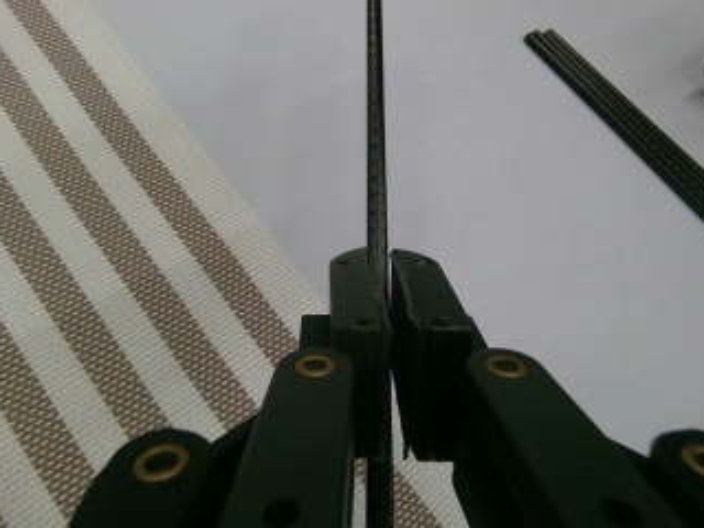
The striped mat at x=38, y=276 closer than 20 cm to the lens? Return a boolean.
True
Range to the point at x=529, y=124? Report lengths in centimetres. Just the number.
21.9
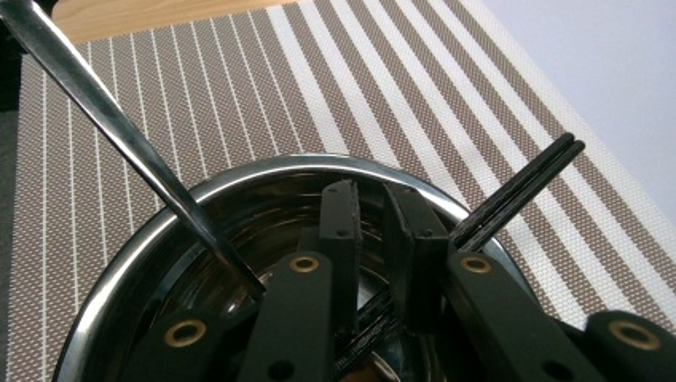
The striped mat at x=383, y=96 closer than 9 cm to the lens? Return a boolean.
False
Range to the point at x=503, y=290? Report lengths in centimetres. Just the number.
6.5
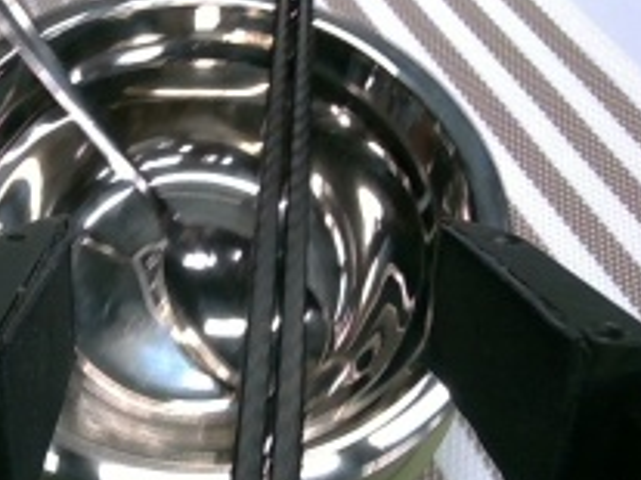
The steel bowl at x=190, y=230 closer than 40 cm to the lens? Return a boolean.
True
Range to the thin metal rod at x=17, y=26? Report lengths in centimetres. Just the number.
15.6
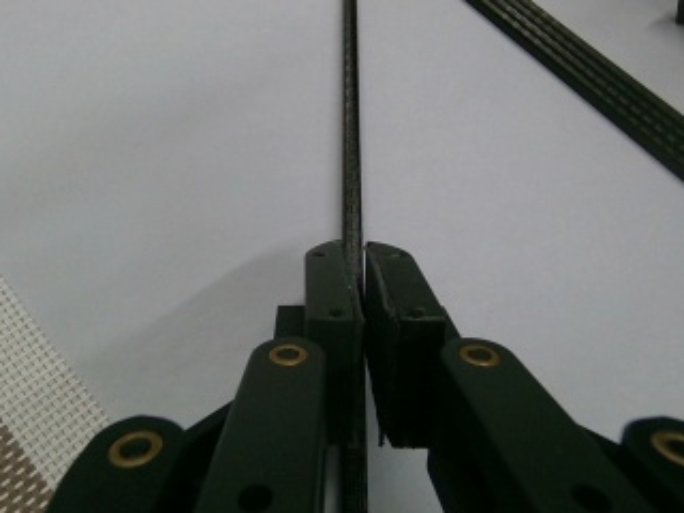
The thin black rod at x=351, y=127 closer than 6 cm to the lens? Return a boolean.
False
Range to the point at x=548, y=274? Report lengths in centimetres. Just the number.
12.8
